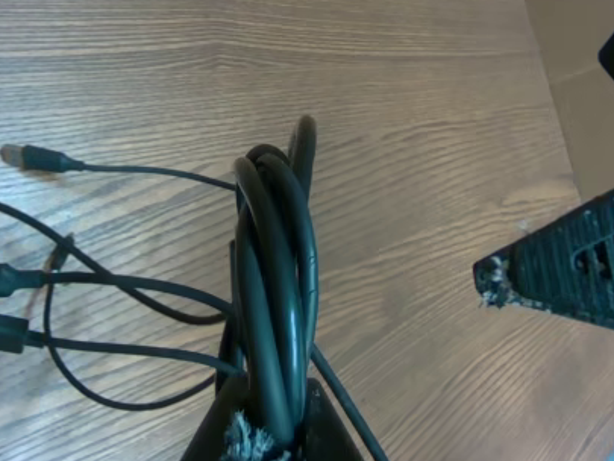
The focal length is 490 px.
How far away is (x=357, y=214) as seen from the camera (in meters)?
0.502

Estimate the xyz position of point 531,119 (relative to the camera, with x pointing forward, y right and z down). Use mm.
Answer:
(788, 351, -176)

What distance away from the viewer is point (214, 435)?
2.66 inches

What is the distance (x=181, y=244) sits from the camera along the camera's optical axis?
373 mm

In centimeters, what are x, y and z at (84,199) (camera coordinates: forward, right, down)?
(33.2, -15.4, -2.1)

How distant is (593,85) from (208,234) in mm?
729

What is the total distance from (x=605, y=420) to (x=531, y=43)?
24.41 inches

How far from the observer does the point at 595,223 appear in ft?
0.434

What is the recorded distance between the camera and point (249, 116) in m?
0.434

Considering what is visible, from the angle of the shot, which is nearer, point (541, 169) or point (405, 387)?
point (405, 387)

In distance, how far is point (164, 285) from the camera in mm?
355

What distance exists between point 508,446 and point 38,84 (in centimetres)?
62.9

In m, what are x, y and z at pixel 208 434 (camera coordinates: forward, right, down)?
(0.068, -0.014, 0.028)

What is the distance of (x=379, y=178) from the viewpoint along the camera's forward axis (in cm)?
53.3

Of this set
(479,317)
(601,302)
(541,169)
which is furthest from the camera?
(541,169)

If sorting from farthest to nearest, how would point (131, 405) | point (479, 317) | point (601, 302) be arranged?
point (479, 317), point (131, 405), point (601, 302)

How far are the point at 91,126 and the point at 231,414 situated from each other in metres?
0.320

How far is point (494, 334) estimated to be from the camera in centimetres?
62.8

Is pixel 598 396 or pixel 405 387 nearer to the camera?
pixel 405 387

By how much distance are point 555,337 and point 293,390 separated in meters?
0.757

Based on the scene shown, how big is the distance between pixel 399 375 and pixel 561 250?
0.400m

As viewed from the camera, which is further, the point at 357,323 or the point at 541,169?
the point at 541,169

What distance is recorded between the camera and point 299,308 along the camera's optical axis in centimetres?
7.7
